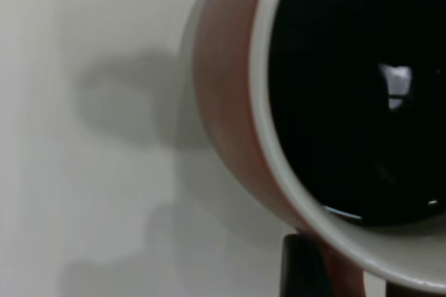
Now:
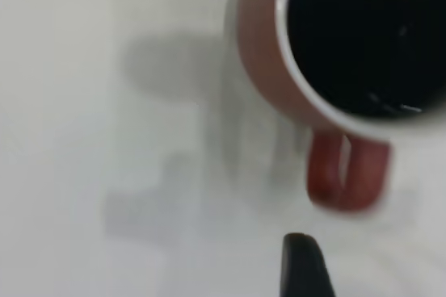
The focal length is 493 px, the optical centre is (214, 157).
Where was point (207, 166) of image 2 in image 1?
out of view
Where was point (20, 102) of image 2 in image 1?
out of view
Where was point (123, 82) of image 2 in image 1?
out of view
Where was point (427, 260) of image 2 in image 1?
out of view
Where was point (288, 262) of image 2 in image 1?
on the gripper
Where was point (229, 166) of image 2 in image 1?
out of view
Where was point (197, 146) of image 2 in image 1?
out of view
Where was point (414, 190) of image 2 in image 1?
out of view
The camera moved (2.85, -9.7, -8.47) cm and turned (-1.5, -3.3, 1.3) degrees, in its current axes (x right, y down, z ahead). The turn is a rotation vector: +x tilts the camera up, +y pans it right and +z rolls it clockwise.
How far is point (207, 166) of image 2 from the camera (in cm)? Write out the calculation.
Match in image 1: out of view, so can't triangulate
Estimated depth: about 25.4 cm
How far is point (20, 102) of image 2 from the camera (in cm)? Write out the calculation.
Match in image 1: out of view, so can't triangulate
Estimated depth: about 24.5 cm
